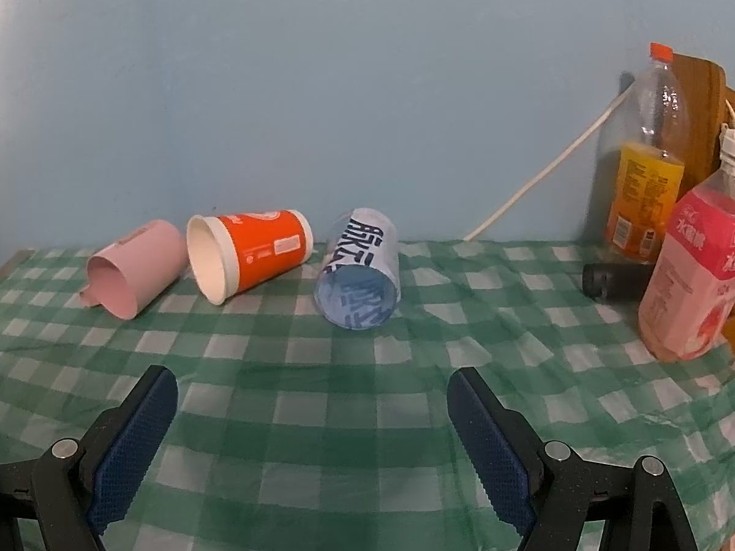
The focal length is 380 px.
Horizontally speaking, does the pink cup at (x=129, y=273) need to move left or right to be in the middle of the image?
Options: right | left
right
Would the orange paper cup at (x=234, y=251) be too wide to fit between fingers spread 0.1m apart?
Options: Yes | No
No
Hey, how would you shift the pink cup at (x=129, y=273) so it ends up where the orange paper cup at (x=234, y=251) is? Use the camera's left/right, up/down and forward/back.
Options: left by 0.101m, up by 0.020m, forward by 0.009m | right by 0.101m, up by 0.020m, forward by 0.009m
right by 0.101m, up by 0.020m, forward by 0.009m
